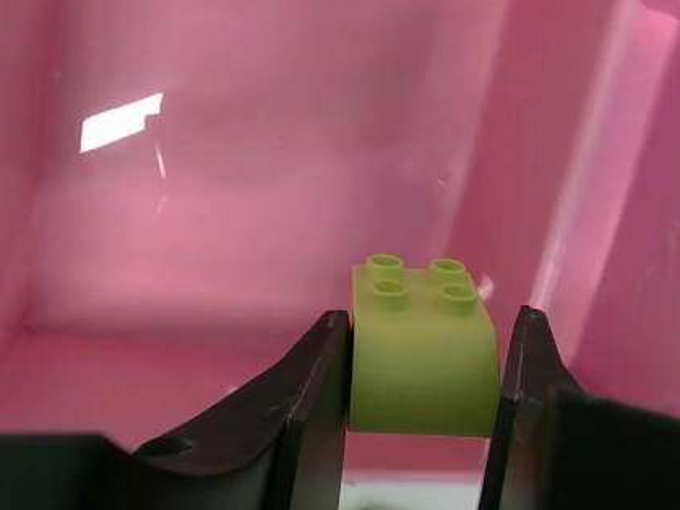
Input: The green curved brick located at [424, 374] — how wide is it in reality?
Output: 0.029 metres
